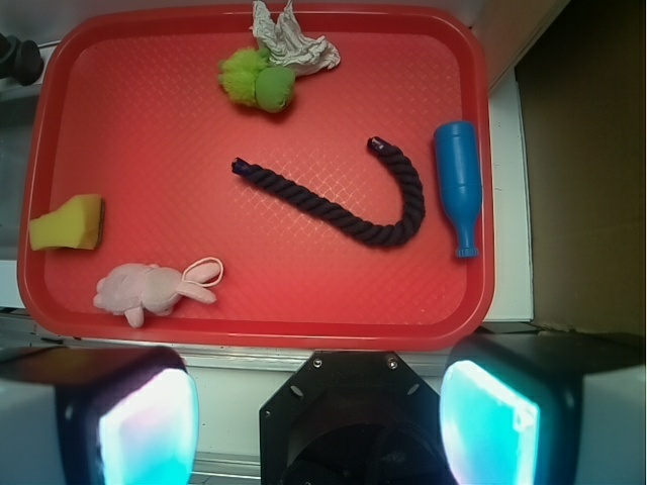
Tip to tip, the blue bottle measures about four inches.
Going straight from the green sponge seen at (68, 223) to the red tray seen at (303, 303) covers eight inches.
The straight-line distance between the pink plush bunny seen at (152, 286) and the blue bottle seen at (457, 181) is ten inches.
